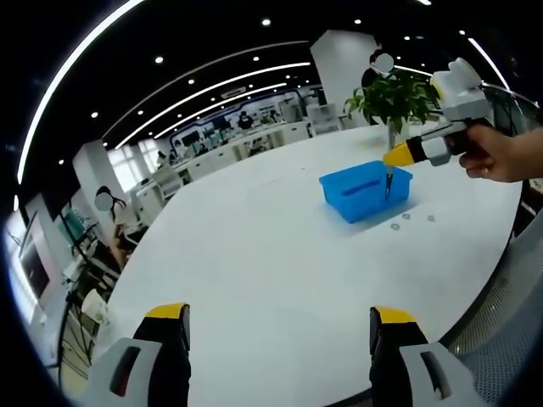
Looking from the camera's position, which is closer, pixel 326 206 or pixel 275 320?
pixel 275 320

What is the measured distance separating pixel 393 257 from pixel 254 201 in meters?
0.373

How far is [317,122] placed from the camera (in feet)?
8.066

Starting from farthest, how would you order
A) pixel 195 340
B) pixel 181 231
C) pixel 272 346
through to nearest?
pixel 181 231 → pixel 195 340 → pixel 272 346

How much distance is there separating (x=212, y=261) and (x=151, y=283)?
0.177m

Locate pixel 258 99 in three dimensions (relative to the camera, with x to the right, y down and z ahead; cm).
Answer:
(-68.9, -351.8, 429.3)

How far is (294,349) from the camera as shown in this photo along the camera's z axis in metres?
0.156

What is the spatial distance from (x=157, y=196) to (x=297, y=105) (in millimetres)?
2997

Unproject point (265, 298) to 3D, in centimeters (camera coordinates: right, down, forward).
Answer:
(-2.3, 10.4, 22.4)

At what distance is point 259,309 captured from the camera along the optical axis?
21.3cm

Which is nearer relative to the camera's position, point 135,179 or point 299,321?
point 299,321

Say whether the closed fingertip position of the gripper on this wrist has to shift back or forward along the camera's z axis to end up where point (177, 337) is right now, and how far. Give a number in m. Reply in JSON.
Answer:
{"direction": "back", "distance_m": 0.054}

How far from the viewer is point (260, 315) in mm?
204

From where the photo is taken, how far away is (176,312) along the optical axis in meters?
0.080

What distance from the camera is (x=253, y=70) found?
3362 mm

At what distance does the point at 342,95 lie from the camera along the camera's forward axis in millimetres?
2634

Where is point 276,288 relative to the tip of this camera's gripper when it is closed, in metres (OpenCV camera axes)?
(-0.012, 0.034, 0.118)

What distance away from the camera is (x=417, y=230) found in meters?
0.231

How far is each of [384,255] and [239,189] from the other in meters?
0.510

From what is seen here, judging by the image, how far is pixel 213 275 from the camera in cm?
28.9

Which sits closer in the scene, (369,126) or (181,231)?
(181,231)

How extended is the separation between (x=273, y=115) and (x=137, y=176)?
14.244 feet

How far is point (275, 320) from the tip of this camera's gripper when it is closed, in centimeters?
10.0

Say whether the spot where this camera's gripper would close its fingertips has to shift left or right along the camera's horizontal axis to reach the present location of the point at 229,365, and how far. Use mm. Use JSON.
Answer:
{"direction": "left", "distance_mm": 64}

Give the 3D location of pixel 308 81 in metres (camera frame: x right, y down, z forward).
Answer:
(0.795, -4.226, 4.187)

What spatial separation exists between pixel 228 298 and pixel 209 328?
56mm

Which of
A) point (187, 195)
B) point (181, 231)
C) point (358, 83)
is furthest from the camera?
point (358, 83)
